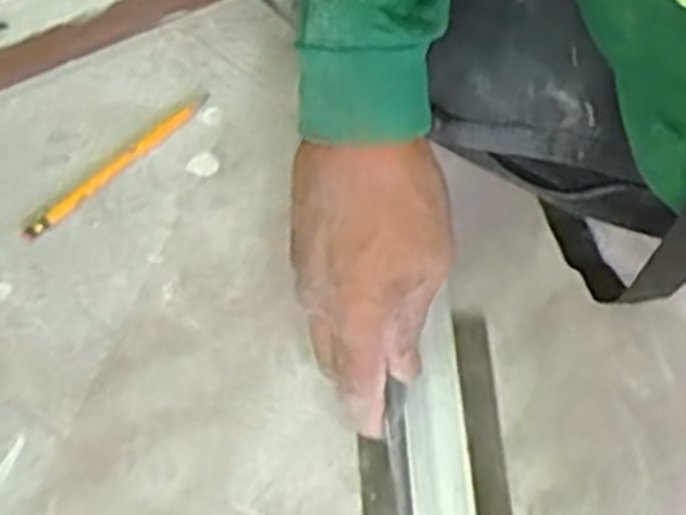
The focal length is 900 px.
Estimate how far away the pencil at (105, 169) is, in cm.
56.9
